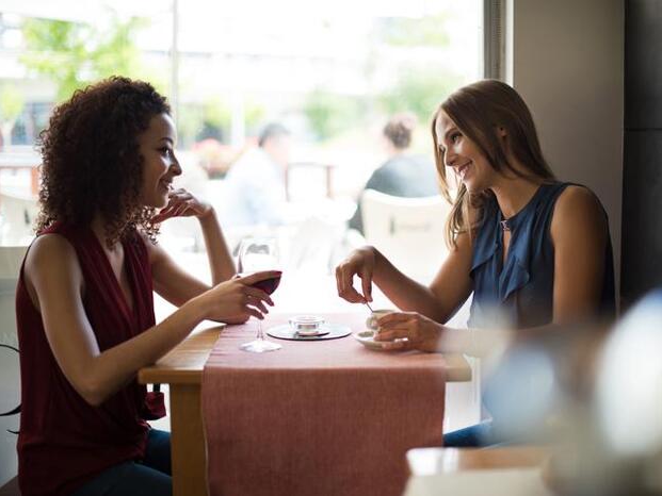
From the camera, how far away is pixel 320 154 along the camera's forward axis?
3.48 metres

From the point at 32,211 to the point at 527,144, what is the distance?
175 centimetres

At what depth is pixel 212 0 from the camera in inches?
114

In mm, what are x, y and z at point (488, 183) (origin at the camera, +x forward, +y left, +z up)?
(2010, -397, 162)

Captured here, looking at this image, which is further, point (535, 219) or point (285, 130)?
point (285, 130)

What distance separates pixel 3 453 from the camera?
259 centimetres

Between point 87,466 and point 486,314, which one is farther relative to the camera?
point 486,314

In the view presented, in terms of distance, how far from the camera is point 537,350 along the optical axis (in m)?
1.83

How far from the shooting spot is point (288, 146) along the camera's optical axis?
365cm

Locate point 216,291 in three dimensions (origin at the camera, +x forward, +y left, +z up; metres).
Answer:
(1.70, 0.24, -0.09)

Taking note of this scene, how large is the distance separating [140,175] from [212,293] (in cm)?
38

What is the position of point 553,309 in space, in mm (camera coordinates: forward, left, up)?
(1852, -516, -142)

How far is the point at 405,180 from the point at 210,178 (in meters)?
0.80

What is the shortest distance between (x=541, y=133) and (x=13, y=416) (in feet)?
6.48

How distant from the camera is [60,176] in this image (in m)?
1.82

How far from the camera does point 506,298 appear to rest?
6.41 ft

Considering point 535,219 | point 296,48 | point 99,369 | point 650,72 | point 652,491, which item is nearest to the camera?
point 652,491

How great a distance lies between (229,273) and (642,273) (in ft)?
4.09

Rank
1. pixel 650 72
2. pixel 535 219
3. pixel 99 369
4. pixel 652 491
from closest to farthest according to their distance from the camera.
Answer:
pixel 652 491 < pixel 99 369 < pixel 535 219 < pixel 650 72

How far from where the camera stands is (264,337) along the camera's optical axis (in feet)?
6.04

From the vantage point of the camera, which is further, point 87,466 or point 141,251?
point 141,251

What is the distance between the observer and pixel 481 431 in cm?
204

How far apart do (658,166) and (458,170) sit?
2.25 ft
